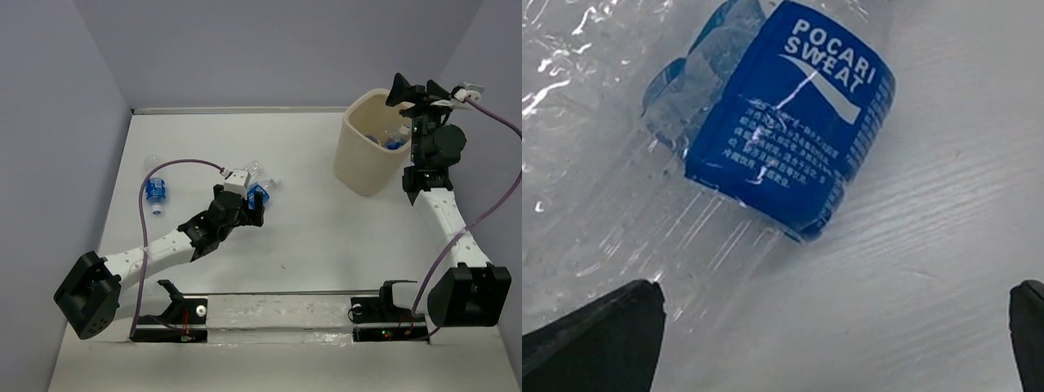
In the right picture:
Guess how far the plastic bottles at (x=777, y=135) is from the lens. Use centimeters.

approximately 19.5cm

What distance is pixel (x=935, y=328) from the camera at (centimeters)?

approximately 25.0cm

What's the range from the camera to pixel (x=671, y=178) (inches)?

approximately 10.1in

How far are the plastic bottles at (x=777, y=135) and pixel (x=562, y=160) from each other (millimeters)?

approximately 75mm

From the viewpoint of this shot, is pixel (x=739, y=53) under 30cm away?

yes

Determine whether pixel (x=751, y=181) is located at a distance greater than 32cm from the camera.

no

